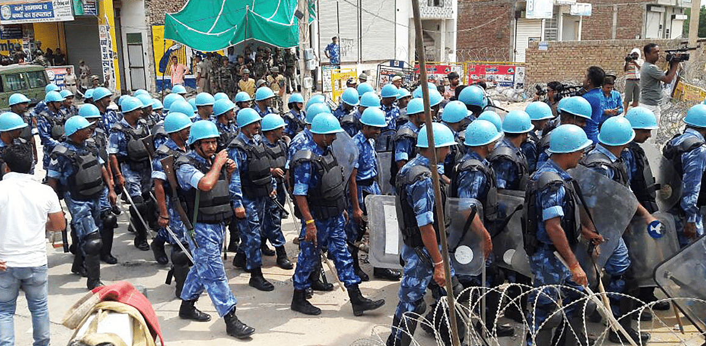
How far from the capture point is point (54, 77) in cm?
1997

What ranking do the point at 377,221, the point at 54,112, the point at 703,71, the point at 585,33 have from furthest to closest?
the point at 585,33
the point at 703,71
the point at 54,112
the point at 377,221

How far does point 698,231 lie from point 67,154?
5587 millimetres

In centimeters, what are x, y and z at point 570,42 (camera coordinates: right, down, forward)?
(740, -444, 2097)

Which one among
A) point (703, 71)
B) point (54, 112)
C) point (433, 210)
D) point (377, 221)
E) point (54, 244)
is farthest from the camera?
point (703, 71)

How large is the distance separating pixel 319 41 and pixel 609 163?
18.9 metres

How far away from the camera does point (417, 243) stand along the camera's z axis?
13.4ft

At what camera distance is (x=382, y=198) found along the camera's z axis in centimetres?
466

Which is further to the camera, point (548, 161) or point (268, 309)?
point (268, 309)

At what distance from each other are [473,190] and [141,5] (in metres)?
21.4

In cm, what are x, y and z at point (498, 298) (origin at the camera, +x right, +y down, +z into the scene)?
(120, 104, 507)

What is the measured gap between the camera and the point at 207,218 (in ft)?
15.8

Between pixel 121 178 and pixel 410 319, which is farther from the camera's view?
pixel 121 178

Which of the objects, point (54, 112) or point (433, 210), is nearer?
point (433, 210)

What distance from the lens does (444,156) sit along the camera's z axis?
14.6 ft

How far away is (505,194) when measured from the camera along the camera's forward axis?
187 inches

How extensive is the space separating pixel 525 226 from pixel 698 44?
1412 cm

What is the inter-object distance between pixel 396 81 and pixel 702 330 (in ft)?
28.5

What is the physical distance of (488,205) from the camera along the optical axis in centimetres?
447

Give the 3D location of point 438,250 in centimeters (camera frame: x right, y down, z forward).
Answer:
(56, 51, 402)

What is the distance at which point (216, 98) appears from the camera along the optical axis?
26.2 ft

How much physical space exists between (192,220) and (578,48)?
18.7 m

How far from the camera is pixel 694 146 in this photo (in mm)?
4893
